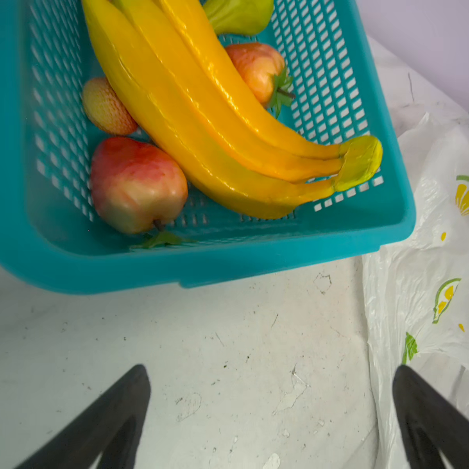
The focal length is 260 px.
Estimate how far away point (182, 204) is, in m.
0.186
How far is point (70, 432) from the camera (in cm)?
6.5
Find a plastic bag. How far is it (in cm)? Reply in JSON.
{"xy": [448, 308], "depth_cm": 35.1}
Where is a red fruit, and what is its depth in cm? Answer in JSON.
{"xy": [138, 183], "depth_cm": 16.2}
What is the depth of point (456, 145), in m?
0.365
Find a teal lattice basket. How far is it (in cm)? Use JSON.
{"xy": [42, 231], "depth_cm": 9.5}
